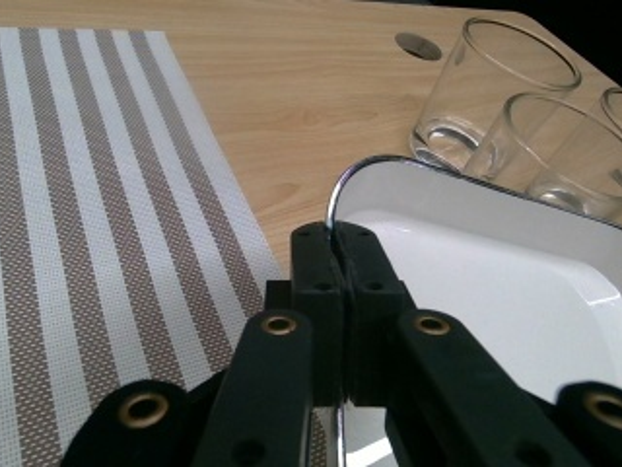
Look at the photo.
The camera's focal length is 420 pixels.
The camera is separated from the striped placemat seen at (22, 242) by 17.9 cm.
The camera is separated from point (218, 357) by 17.4 cm.
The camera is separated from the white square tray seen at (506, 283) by 18.4 cm.
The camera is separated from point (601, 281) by 19.9 cm.
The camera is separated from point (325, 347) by 8.0 cm.
